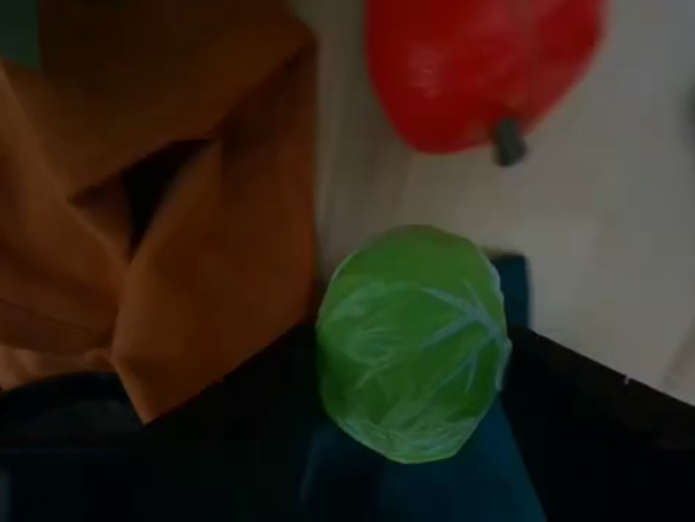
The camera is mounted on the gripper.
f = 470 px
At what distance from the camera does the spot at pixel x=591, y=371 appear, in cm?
7.5 centimeters.
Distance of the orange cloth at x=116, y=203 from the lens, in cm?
13.5 centimeters.
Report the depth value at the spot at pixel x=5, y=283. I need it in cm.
16.1 centimeters.
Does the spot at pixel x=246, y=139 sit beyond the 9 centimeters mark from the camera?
Yes.
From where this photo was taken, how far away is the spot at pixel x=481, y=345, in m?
0.084 meters.
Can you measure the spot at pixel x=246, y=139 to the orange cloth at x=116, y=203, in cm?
4.3 centimeters.
